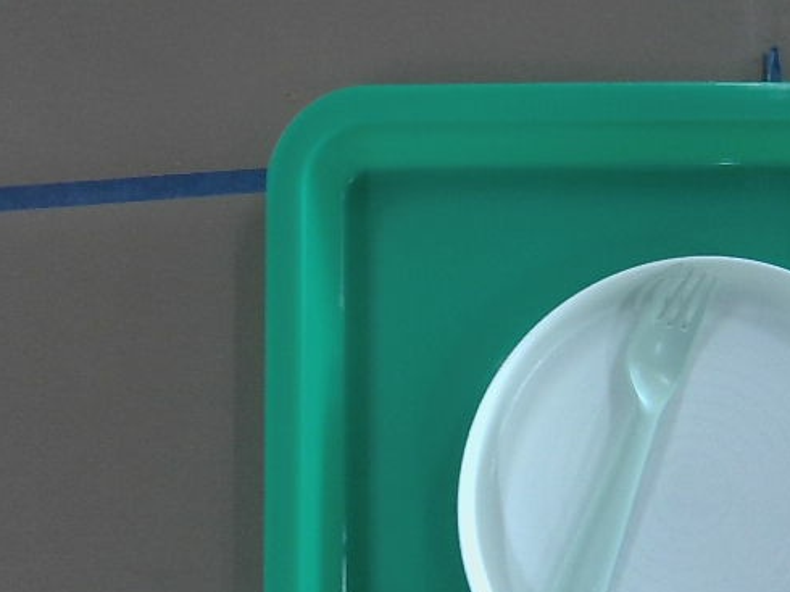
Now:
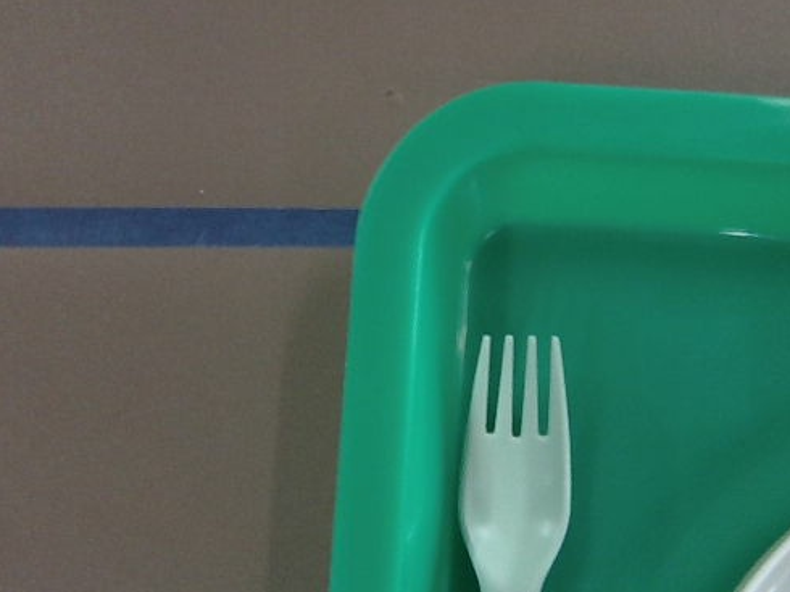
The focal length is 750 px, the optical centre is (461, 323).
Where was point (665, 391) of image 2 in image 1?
[469, 267]
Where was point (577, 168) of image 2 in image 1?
[393, 135]
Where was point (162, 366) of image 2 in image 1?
[161, 274]
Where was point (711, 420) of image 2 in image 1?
[498, 282]
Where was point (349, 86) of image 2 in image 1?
[262, 91]
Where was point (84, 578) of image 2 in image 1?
[126, 404]
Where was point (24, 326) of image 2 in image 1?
[75, 255]
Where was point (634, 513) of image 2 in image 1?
[454, 341]
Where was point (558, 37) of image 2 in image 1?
[391, 51]
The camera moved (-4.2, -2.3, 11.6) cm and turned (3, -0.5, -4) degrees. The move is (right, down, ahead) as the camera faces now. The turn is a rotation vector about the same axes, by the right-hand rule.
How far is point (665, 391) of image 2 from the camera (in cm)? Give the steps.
In image 1: (469, 267)
Lens distortion: small
Corrected for the turn = (469, 267) rotated by (-3, 0.5, 4) degrees = (478, 307)
Parallax in x = 478 - 665 = -187 px
Pixels from centre = 478 - 461 = 17 px
Depth = (focal length * move right - pixels from centre * move ahead) / parallax = (750 * (-4.2) - 17 * 11.6) / (-187) = (-3150 - 197.2) / (-187) = -3347.2 / (-187) = 17.9 cm
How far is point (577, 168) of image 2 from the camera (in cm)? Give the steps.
In image 1: (393, 135)
Lens distortion: small
Corrected for the turn = (393, 135) rotated by (-3, 0.5, 4) degrees = (412, 172)
Parallax in x = 412 - 577 = -165 px
Pixels from centre = 412 - 461 = -49 px
Depth = (focal length * move right - pixels from centre * move ahead) / parallax = (750 * (-4.2) - (-49) * 11.6) / (-165) = (-3150 - (-568.4)) / (-165) = -2581.6 / (-165) = 15.6 cm
